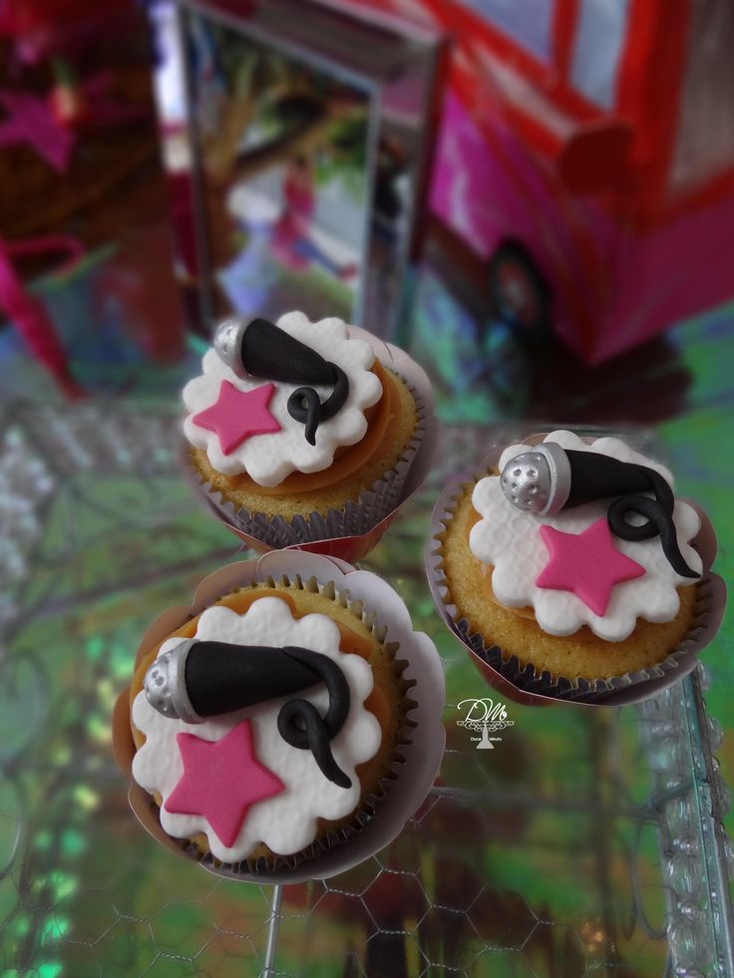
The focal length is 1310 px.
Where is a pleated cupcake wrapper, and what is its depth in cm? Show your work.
Pixel: (369, 799)
Edges: (267, 870), (375, 613)
Size in the image = √((375 - 267)² + (870 - 613)²) = 279 px
Real size ≈ 6.5 cm
Depth = focal length × real size / size in the image = 1310 × 6.5 / 279 = 30.5 cm
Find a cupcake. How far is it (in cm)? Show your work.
Pixel: (269, 723)
Edges: (185, 848), (359, 601)
Size in the image = √((359 - 185)² + (848 - 601)²) = 302 px
Real size ≈ 6.6 cm
Depth = focal length × real size / size in the image = 1310 × 6.6 / 302 = 28.6 cm
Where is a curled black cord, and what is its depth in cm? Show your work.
Pixel: (310, 720)
Edges: (312, 651), (325, 777)
Size in the image = √((325 - 312)² + (777 - 651)²) = 127 px
Real size ≈ 2.7 cm
Depth = focal length × real size / size in the image = 1310 × 2.7 / 127 = 27.9 cm
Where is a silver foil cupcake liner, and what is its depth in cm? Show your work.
Pixel: (546, 677)
Edges: (428, 573), (687, 671)
Size in the image = √((687 - 428)² + (671 - 573)²) = 277 px
Real size ≈ 6.9 cm
Depth = focal length × real size / size in the image = 1310 × 6.9 / 277 = 32.6 cm
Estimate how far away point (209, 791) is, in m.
0.283
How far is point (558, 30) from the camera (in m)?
0.424
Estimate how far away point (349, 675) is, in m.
0.291
